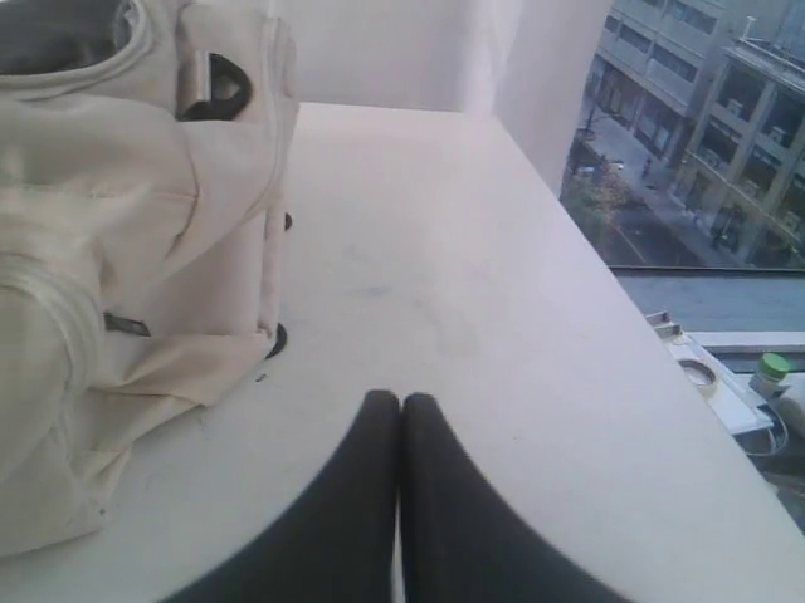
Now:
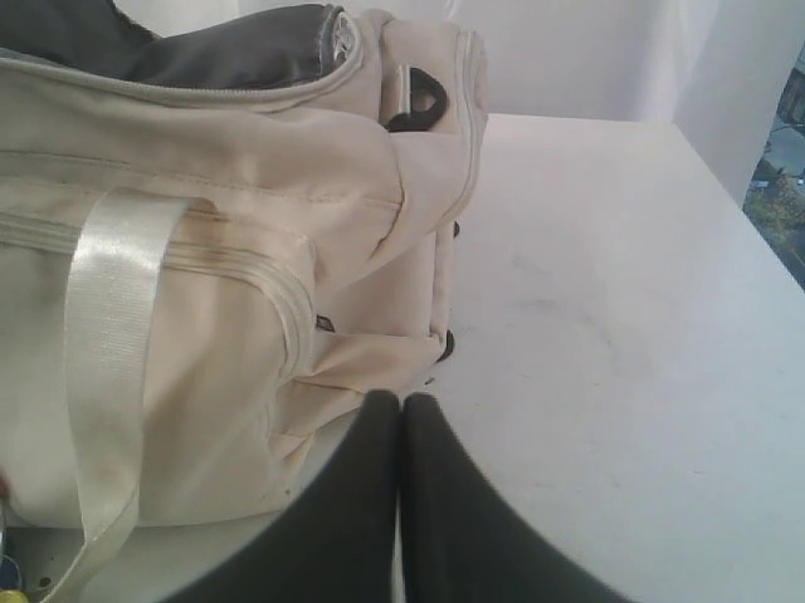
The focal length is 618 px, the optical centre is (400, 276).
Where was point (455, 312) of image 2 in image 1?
[287, 306]
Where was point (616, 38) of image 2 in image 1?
[436, 30]
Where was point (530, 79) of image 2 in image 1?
[358, 70]
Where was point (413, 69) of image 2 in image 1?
[212, 55]
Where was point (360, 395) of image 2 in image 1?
[183, 400]
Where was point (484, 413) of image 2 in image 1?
[317, 403]
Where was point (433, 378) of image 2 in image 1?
[264, 375]
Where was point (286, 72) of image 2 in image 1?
[75, 57]
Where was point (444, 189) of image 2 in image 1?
[247, 178]
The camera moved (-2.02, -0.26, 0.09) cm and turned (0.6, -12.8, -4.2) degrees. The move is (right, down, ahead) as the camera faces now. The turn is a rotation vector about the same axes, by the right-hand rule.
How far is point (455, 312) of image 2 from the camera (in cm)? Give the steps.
Same point in image 1: (287, 306)
Lens distortion: small
Corrected for the turn = (287, 306) rotated by (-0.6, 12.8, 4.2) degrees = (424, 309)
Disparity in x = 424 - 455 = -31 px
Pixels from centre = 424 - 400 = 24 px
Depth = (focal length * move right - pixels from centre * move ahead) / disparity = (618 * (-2.02) - 24 * 0.09) / (-31) = (-1248.36 - 2.16) / (-31) = -1250.52 / (-31) = 40.3 cm
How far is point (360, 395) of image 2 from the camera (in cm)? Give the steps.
Same point in image 1: (183, 400)
Lens distortion: small
Corrected for the turn = (183, 400) rotated by (-0.6, 12.8, 4.2) degrees = (321, 390)
Disparity in x = 321 - 360 = -39 px
Pixels from centre = 321 - 400 = -79 px
Depth = (focal length * move right - pixels from centre * move ahead) / disparity = (618 * (-2.02) - (-79) * 0.09) / (-39) = (-1248.36 - (-7.11)) / (-39) = -1241.25 / (-39) = 31.8 cm
